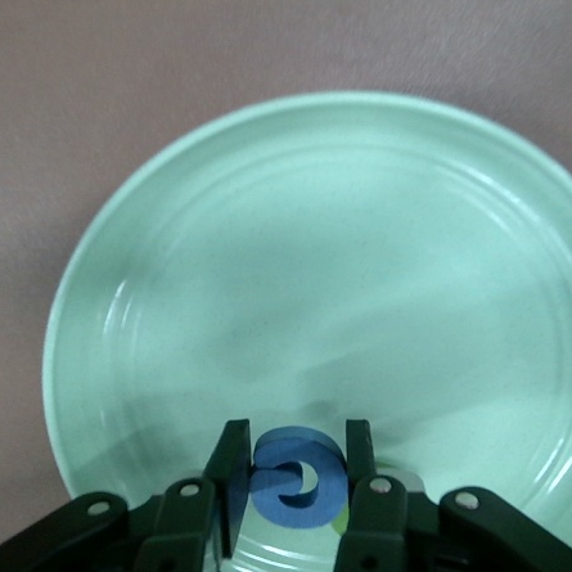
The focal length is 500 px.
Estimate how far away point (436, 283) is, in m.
0.174
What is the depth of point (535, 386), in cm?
17.9
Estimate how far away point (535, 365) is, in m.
0.178
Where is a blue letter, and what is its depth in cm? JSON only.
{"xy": [294, 477], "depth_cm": 14.7}
